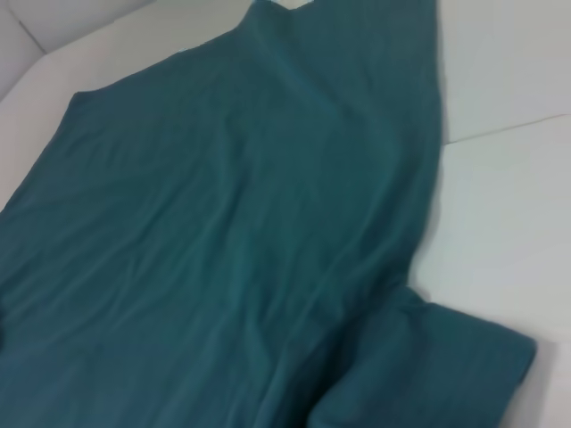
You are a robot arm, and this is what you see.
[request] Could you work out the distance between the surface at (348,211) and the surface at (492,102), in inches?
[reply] 4.8 in
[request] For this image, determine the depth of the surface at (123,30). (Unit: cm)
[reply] 95.1 cm
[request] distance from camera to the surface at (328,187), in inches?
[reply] 15.1 in
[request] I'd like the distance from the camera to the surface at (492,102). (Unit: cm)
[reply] 36.7 cm
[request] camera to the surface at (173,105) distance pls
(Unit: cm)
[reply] 62.2 cm
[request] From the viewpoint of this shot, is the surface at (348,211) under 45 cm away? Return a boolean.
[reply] true
